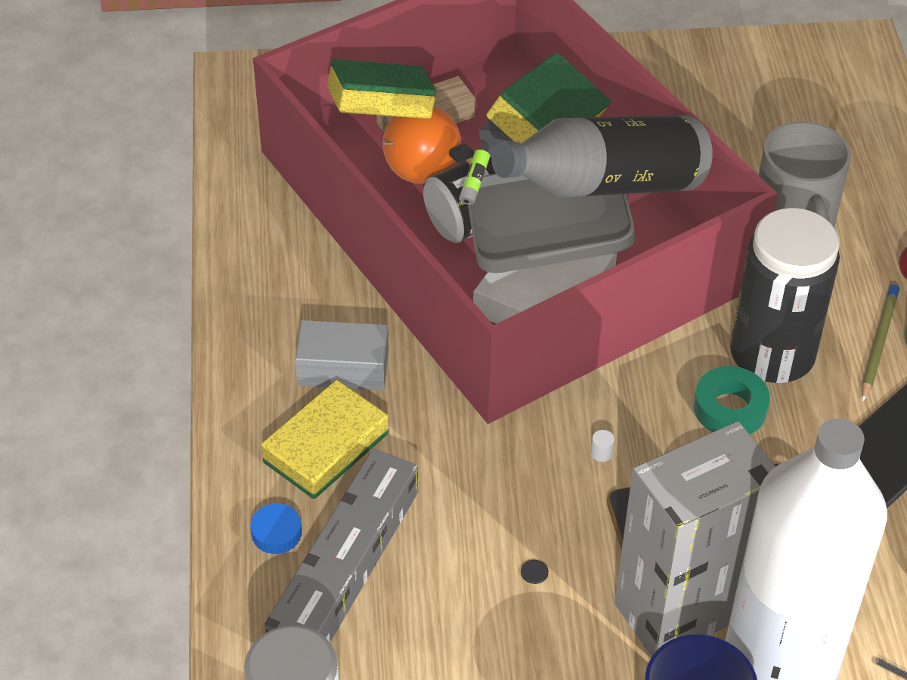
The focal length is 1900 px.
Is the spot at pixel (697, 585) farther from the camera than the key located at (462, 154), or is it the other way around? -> key located at (462, 154)
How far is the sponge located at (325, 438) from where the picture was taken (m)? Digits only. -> 1.59
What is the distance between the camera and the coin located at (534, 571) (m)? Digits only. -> 1.54
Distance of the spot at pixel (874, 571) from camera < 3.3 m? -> Yes
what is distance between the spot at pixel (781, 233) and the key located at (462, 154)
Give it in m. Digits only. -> 0.33
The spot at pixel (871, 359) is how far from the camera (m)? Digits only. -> 1.68
